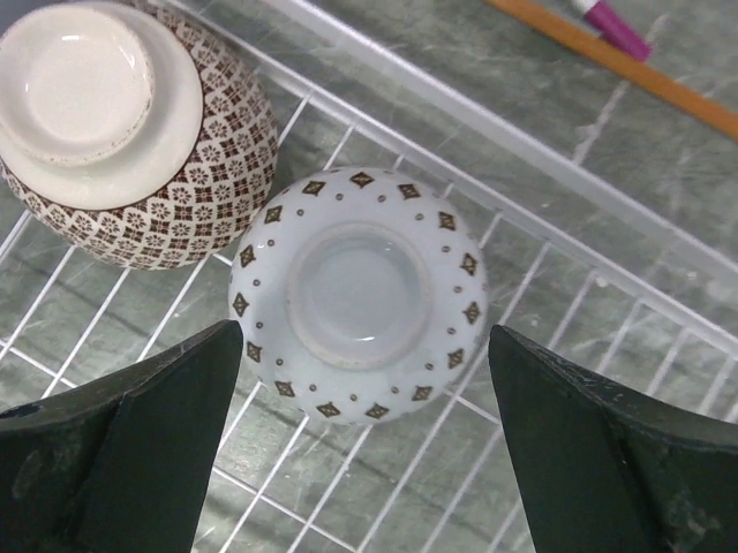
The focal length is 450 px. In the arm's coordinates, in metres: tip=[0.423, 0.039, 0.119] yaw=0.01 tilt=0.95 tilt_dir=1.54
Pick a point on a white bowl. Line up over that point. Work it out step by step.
White bowl: at (358, 294)
Where the gripper would land: (371, 336)
Error right in the picture ~ -0.005 m
Error up in the picture ~ 0.014 m
Picture right, in the arm's axes = (cos(yaw), sin(yaw)) = (cos(0.01), sin(0.01)) = (1.000, 0.010)
Picture up, in the arm's axes = (-sin(yaw), cos(yaw)) = (-0.010, 1.000)
Move = error right * picture right + error up * picture up = -0.005 * (1.000, 0.010) + 0.014 * (-0.010, 1.000) = (-0.005, 0.014) m
Target = tip + move = (0.423, 0.039) + (-0.005, 0.014) = (0.418, 0.053) m
Length of the move = sqrt((-0.005)**2 + 0.014**2) = 0.015 m
Lined up before the move (within 0.02 m)? 0.015 < 0.02, so yes
